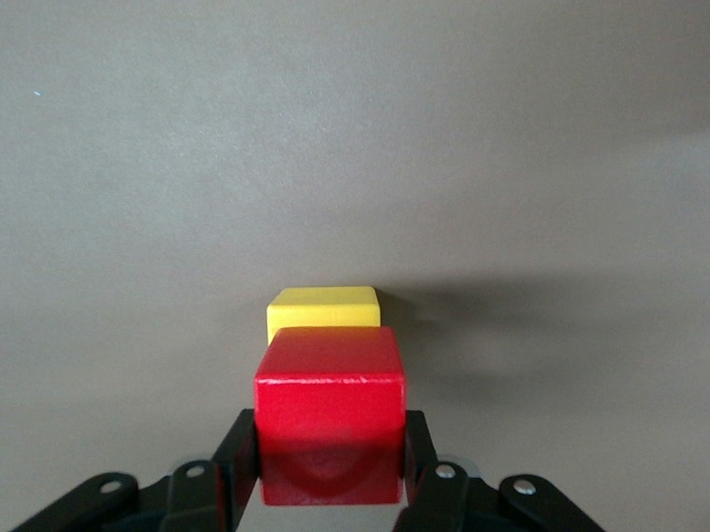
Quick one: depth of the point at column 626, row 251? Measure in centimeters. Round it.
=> 23 centimeters
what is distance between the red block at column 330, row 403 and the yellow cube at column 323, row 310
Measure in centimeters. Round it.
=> 5 centimeters
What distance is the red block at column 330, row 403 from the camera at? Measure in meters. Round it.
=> 0.15 meters
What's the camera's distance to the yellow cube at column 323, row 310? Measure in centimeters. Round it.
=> 19 centimeters
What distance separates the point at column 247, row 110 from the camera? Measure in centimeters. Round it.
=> 22 centimeters
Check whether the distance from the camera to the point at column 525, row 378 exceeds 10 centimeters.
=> yep
